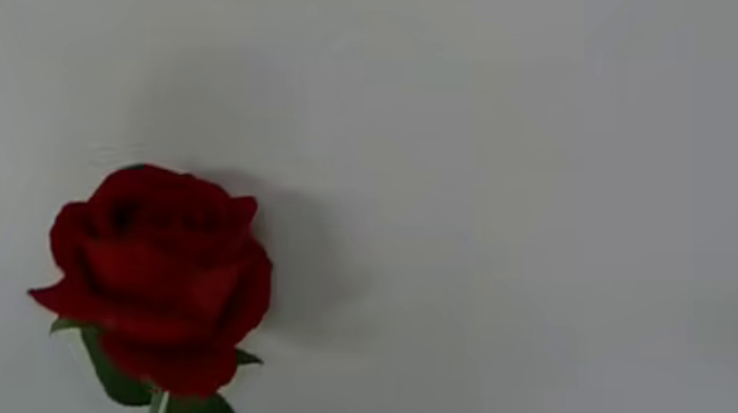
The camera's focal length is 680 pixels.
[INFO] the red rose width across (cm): 8.5
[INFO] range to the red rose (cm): 23.6
